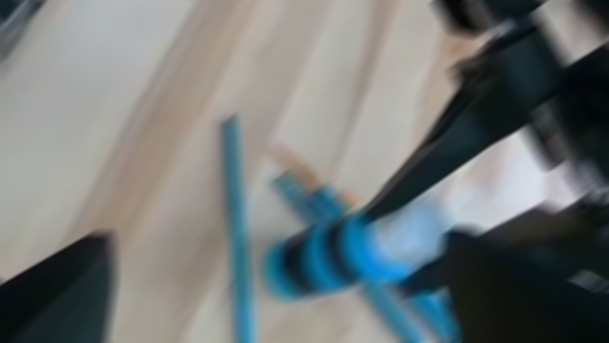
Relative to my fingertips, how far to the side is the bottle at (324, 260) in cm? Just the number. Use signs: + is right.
+2.9
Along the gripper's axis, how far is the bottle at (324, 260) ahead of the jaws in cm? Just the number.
15.2
